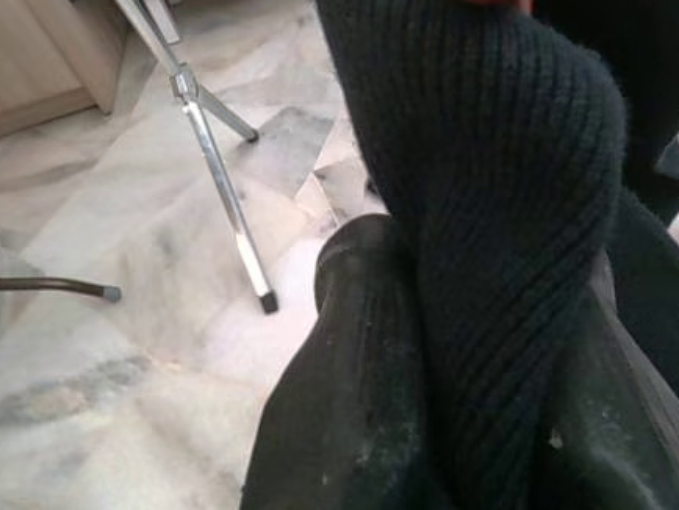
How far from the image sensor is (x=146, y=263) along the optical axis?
3.761 feet

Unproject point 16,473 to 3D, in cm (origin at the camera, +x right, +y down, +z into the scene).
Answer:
(-45.9, 31.1, 95.6)

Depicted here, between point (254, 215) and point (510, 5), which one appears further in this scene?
point (254, 215)

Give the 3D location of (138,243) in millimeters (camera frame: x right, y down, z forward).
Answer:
(-365, -22, 1188)

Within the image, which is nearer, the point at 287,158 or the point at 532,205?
the point at 532,205

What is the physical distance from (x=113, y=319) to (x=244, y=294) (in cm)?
22.9

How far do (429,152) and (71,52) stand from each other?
1.519 metres

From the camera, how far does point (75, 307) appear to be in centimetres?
112.7

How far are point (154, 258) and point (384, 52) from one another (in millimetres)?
1139

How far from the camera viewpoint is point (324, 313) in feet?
0.223

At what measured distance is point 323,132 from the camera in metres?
1.257

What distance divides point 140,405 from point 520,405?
983mm

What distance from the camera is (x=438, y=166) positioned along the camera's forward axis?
0.061 meters

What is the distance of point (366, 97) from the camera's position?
0.210 feet

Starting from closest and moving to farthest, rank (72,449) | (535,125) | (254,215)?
(535,125), (72,449), (254,215)

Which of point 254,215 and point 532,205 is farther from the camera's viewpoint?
point 254,215

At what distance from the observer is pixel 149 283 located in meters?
1.113

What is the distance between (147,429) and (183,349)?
128mm

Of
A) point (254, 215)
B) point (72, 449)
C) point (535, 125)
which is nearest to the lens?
point (535, 125)

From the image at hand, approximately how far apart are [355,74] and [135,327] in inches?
41.70

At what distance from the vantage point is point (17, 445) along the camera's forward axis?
3.236 ft

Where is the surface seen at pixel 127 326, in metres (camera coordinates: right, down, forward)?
(-0.344, 0.116, 1.068)

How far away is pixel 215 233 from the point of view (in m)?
1.150
